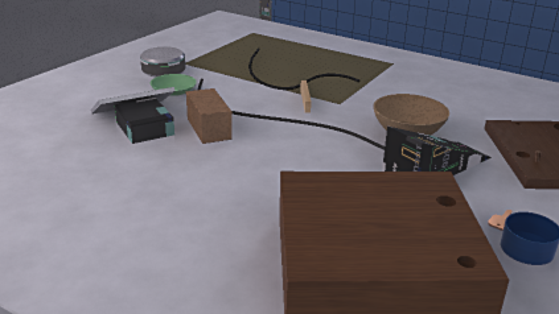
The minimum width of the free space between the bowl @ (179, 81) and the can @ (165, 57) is 0.029 meters.
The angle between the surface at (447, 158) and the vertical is 0°.
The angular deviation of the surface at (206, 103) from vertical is 90°.
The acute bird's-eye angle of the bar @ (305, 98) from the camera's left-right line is 87°.
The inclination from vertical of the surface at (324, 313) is 0°.
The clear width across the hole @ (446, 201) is 0.023 meters.
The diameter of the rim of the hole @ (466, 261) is 0.019 meters.
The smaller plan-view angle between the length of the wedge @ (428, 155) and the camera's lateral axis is 38°.
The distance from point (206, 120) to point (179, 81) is 0.244 meters.
